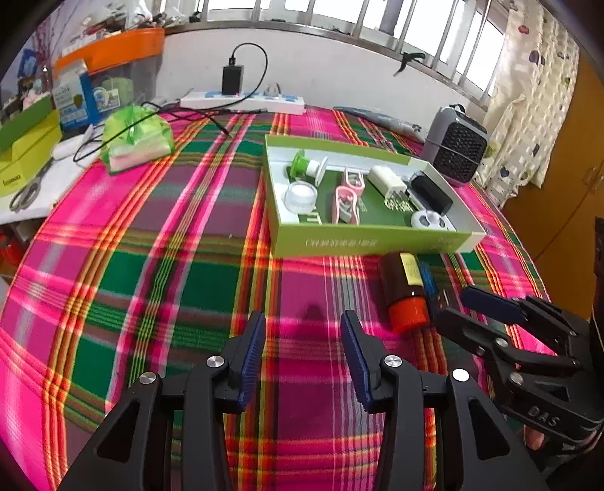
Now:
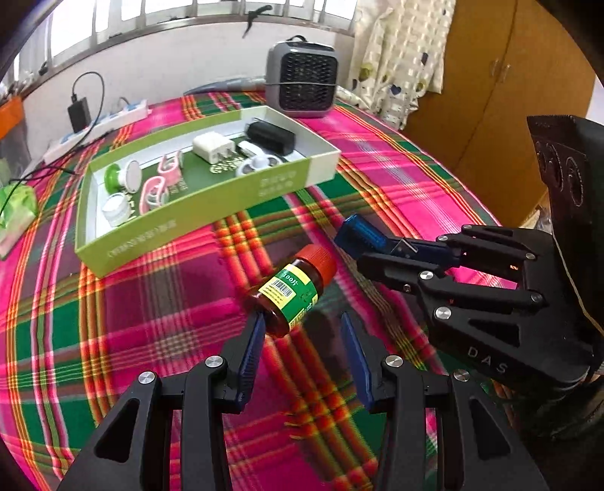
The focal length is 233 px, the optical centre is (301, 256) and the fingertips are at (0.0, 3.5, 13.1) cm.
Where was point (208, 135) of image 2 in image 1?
[386, 170]
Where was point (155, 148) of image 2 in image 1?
[331, 155]
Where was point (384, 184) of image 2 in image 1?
[499, 269]
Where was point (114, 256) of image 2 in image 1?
[309, 246]
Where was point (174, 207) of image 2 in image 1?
[379, 231]
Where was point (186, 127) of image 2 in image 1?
[358, 150]
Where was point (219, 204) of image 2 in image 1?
[405, 242]
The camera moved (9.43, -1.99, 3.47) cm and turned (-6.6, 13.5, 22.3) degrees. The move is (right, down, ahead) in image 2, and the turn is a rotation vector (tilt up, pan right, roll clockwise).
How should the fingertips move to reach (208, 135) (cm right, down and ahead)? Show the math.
Match in image 1: (386, 170)
Lens distortion: too large to triangulate
Estimated depth ≈ 22.1 cm
Right of the camera ≈ -10.4 cm
Down from the camera ≈ -13.6 cm
Offset = (right, down, depth) − fingertips = (-10.4, -13.6, 22.1) − (0.0, 3.5, 13.1) = (-10.4, -17.1, 9.0) cm
Would the fingertips close on that exact spot? no
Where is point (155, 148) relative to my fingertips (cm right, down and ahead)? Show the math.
Match in image 1: (331, 155)
Lens distortion: too large to triangulate
Estimated depth ≈ 20.9 cm
Right of the camera ≈ -16.9 cm
Down from the camera ≈ -12.6 cm
Offset = (right, down, depth) − fingertips = (-16.9, -12.6, 20.9) − (0.0, 3.5, 13.1) = (-16.9, -16.1, 7.8) cm
Would the fingertips close on that exact spot? no
